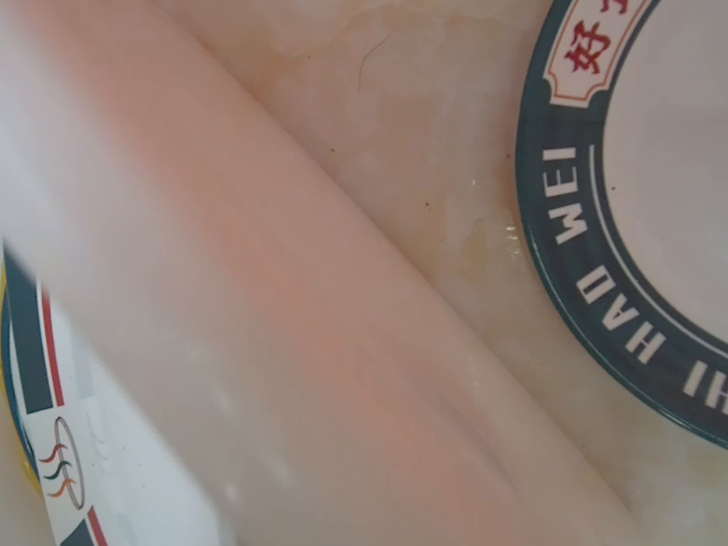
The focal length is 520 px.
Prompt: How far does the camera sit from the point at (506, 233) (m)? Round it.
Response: 0.20 meters

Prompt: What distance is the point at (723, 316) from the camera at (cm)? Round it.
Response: 19 centimeters

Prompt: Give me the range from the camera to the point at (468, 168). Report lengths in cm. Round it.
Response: 20 centimeters

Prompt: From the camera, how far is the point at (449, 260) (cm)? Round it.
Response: 21 centimeters

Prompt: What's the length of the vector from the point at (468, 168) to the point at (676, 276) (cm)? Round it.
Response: 7 centimeters

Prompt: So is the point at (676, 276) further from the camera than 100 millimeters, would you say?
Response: Yes

